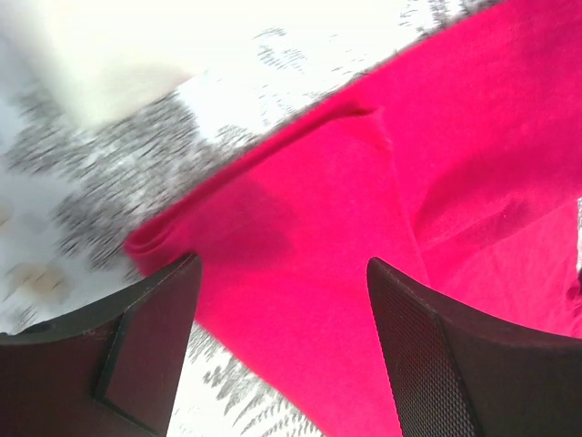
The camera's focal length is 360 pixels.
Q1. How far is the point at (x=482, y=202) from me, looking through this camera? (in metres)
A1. 0.219 m or so.

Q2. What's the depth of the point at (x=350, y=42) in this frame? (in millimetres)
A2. That's 155 mm.

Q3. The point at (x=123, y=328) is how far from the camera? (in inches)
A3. Close to 3.2 in.

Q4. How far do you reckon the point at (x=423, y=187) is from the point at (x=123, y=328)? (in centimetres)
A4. approx 17.6 cm

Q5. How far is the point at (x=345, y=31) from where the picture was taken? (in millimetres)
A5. It's about 151 mm away.

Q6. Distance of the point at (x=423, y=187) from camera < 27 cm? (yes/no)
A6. Yes.

